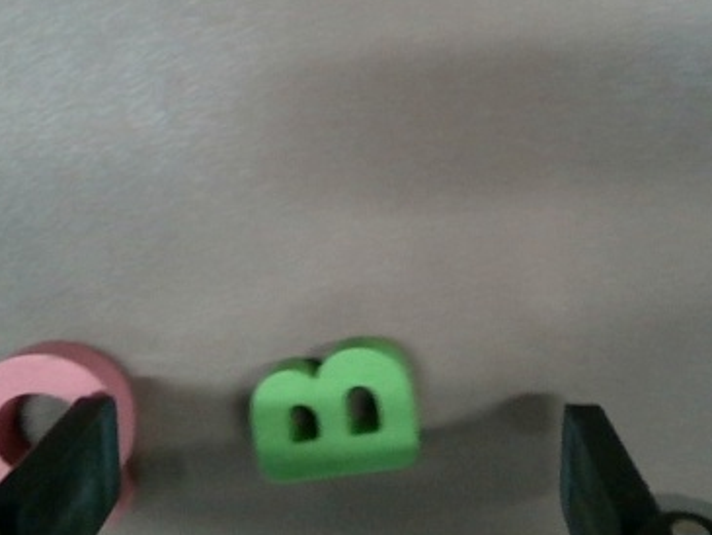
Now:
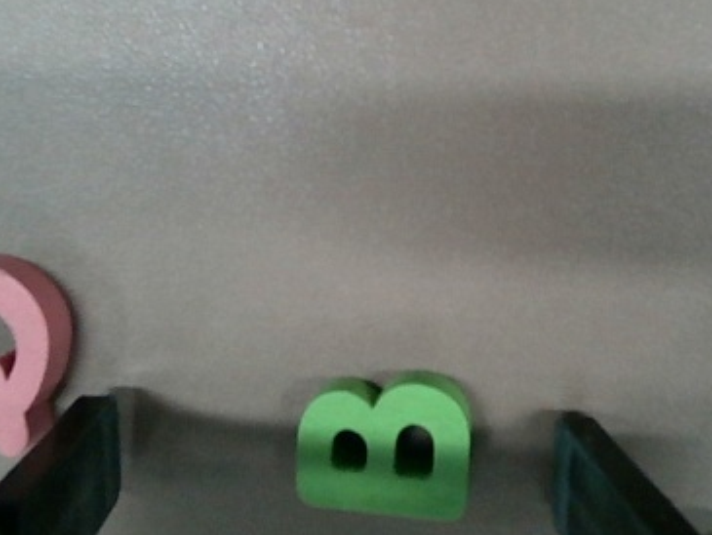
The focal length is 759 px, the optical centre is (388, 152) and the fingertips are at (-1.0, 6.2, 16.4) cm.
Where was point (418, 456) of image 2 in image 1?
[365, 414]
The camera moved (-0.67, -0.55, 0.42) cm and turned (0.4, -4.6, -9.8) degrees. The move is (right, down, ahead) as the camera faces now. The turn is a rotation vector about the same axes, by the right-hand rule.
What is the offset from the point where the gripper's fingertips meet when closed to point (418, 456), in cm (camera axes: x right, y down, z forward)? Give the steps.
Same point in image 1: (365, 414)
Lens distortion: small
Without the rotation = (365, 414) rotated by (-0.4, 4.6, 9.8) degrees = (381, 417)
Parallax in y = 417 - 456 = -39 px
Pixels from centre = 417 - 152 = 265 px
Depth = (focal length · move down - pixels from centre · move ahead) / parallax = (759 · (-0.55) - 265 · 0.42) / (-39) = (-417.45 - 111.3) / (-39) = -528.75 / (-39) = 13.6 cm
Right of the camera = (x - centre x) · depth / focal length = (418 - 388) · 13.6 / 759 = 0.5 cm
Down from the camera = (y - centre y) · depth / focal length = (456 - 152) · 13.6 / 759 = 5.4 cm
From the fingertips = (right, down, depth) - fingertips = (0.5, 5.4, 13.6) - (-1.0, 6.2, 16.4) = (1.5, -0.8, -2.8) cm
Between the fingers? maybe
